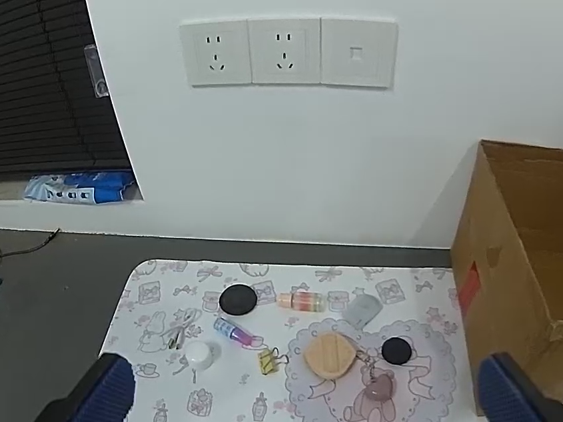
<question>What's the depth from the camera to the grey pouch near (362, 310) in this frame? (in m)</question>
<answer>0.564 m</answer>
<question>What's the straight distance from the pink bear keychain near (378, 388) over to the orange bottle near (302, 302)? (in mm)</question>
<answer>162 mm</answer>
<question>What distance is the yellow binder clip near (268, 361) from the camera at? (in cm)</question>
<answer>52.1 cm</answer>
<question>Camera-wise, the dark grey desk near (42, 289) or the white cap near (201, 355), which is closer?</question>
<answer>the white cap</answer>
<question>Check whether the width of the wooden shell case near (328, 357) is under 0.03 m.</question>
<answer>no</answer>
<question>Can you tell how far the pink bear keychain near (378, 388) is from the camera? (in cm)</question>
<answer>49.2 cm</answer>
